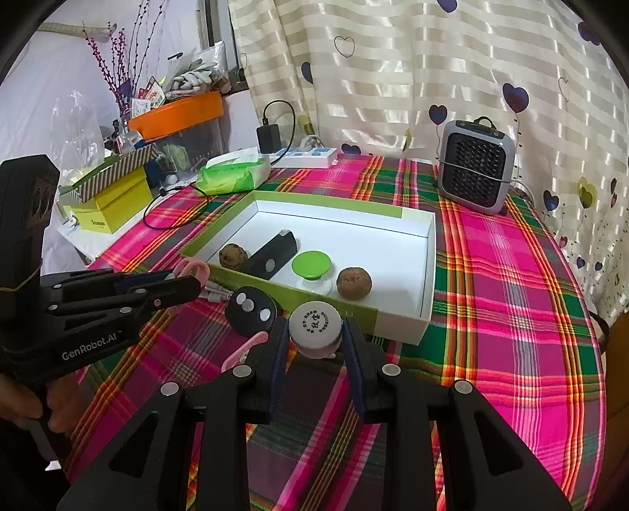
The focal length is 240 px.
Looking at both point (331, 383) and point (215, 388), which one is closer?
point (215, 388)

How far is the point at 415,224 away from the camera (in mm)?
261

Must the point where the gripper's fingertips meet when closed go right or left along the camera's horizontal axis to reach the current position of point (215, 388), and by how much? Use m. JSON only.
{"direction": "left", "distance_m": 0.033}

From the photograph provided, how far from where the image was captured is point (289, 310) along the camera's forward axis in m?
0.204

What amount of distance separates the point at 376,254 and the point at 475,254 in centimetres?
12.5

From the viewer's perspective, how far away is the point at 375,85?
0.394 m

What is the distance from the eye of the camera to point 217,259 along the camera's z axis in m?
0.273

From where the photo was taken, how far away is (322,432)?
0.131 meters

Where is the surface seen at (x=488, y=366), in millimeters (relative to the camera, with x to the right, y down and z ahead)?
(140, 82, 142)

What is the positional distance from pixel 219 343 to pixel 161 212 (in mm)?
358

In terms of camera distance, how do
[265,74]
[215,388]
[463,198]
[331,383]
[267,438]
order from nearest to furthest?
[215,388] < [267,438] < [331,383] < [463,198] < [265,74]

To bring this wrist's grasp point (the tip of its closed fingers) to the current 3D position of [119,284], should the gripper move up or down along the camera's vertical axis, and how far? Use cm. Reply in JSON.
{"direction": "up", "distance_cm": 2.2}

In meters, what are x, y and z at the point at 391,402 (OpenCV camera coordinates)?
(0.025, 0.045, 0.066)

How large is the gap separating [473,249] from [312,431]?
0.849 ft

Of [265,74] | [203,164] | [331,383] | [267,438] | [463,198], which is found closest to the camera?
[267,438]

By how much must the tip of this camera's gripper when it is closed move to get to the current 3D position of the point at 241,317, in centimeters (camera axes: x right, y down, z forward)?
(-6.0, 0.8, 6.2)

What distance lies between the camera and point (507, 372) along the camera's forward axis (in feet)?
0.438

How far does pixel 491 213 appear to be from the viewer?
290 mm

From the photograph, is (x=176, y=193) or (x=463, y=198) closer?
(x=463, y=198)

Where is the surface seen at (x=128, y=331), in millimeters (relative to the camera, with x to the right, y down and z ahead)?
(-92, 34, 92)

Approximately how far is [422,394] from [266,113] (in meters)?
0.646

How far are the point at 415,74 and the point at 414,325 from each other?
0.479 metres

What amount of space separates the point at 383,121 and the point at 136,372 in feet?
1.954

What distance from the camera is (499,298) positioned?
189 mm

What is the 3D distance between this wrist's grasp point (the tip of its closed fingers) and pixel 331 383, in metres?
0.058

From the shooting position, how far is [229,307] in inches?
7.81
